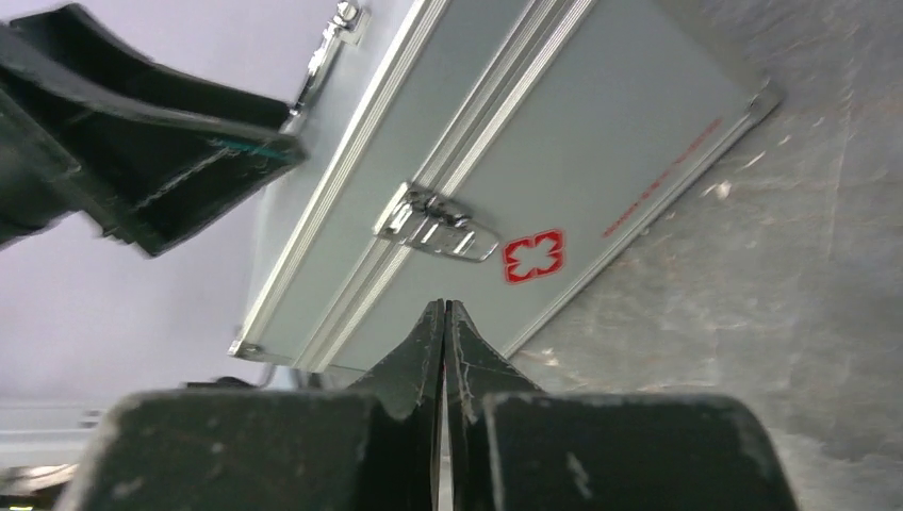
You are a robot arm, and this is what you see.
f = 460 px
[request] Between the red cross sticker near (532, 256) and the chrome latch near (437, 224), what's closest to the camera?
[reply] The chrome latch.
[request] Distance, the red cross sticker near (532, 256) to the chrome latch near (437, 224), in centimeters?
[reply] ~6.3 centimeters.
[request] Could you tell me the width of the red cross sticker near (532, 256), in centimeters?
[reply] ~3.2 centimeters.
